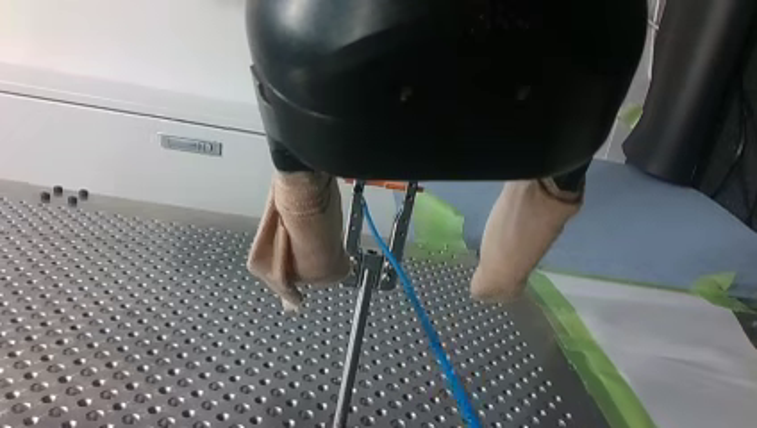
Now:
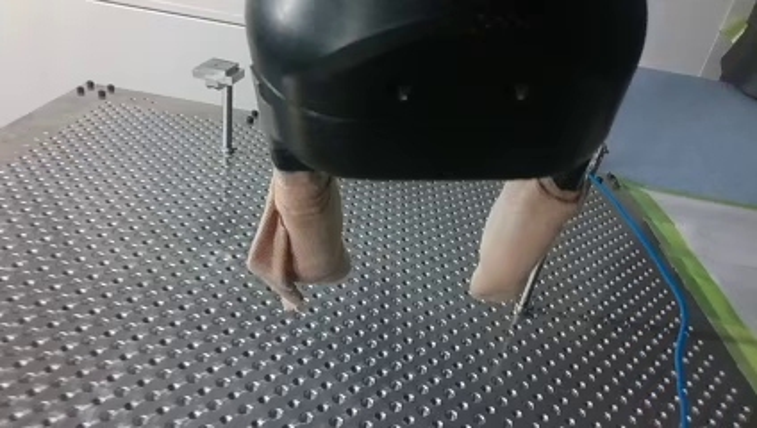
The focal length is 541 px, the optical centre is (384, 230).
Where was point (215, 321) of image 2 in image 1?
out of view
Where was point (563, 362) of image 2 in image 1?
out of view
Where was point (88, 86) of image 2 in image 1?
out of view
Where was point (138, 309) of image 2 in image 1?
out of view
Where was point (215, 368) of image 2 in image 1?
out of view
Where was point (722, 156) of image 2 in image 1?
[629, 234]
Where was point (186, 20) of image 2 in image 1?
[35, 104]
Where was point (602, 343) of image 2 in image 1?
out of view
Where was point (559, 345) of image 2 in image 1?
out of view
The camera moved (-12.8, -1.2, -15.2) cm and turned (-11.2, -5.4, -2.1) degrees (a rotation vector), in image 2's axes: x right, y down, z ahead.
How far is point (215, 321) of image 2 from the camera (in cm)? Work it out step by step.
Match in image 1: out of view, so can't triangulate
Depth ≈ 43.3 cm
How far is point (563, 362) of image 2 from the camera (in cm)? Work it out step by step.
Match in image 1: out of view, so can't triangulate
Depth ≈ 46.5 cm
